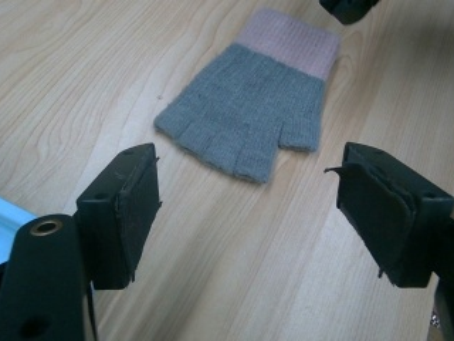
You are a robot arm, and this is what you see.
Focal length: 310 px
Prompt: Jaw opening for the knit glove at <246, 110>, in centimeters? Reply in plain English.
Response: A grasp on the knit glove at <246, 110> requires a jaw opening of about 10.9 cm.

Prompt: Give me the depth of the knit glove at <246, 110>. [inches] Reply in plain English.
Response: The knit glove at <246, 110> is at a depth of 9.3 in.

